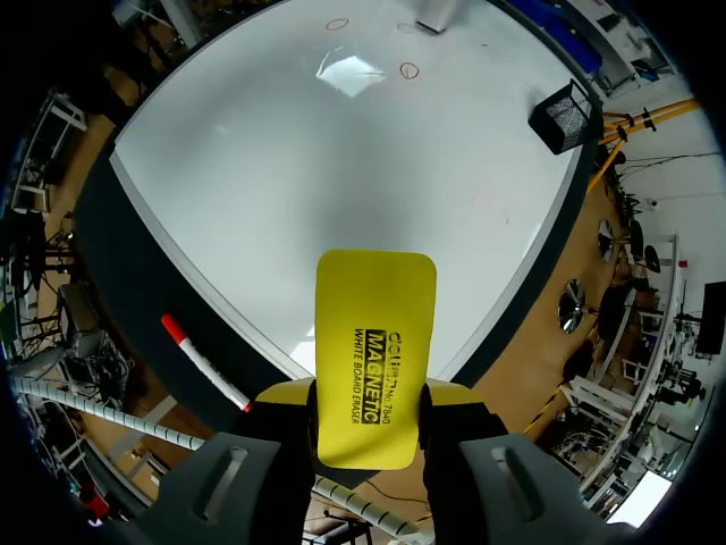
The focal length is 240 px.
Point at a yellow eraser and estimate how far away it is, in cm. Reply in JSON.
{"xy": [374, 295], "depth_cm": 8.9}
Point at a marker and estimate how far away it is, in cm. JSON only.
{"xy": [233, 394], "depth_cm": 20.3}
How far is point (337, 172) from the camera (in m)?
0.212
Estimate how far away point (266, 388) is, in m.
0.217
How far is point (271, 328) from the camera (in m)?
0.211
